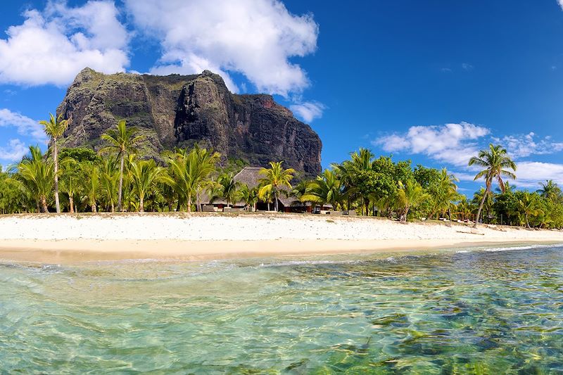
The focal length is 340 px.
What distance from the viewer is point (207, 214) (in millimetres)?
24578

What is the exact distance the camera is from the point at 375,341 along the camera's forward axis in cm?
496

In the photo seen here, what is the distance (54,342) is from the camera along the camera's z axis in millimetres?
4785

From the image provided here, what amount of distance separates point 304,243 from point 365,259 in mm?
5475

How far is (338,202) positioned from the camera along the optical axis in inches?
1566

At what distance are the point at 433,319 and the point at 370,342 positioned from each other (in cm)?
183

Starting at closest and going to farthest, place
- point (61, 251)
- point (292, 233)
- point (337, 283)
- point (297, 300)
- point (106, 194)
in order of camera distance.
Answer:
1. point (297, 300)
2. point (337, 283)
3. point (61, 251)
4. point (292, 233)
5. point (106, 194)

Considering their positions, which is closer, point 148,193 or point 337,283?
point 337,283

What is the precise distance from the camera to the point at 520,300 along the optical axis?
7.57m

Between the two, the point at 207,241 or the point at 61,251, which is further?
the point at 207,241

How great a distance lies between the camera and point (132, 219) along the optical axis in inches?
872

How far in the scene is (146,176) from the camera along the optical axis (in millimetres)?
29219

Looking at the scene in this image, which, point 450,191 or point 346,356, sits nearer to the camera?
point 346,356

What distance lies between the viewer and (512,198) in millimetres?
54969

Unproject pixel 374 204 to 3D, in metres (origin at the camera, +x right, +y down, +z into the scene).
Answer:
(10.10, 1.83, 36.88)

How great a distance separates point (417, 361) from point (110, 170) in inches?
1316

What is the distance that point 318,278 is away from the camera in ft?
32.6

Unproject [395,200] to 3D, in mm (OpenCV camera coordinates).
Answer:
(11008, 1227, 32969)

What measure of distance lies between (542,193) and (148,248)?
79067mm

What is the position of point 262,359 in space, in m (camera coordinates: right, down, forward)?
(-0.25, 2.20, 4.35)

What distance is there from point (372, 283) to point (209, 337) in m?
5.49

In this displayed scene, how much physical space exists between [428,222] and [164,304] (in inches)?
1277

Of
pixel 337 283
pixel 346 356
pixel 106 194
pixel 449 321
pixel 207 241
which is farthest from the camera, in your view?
pixel 106 194
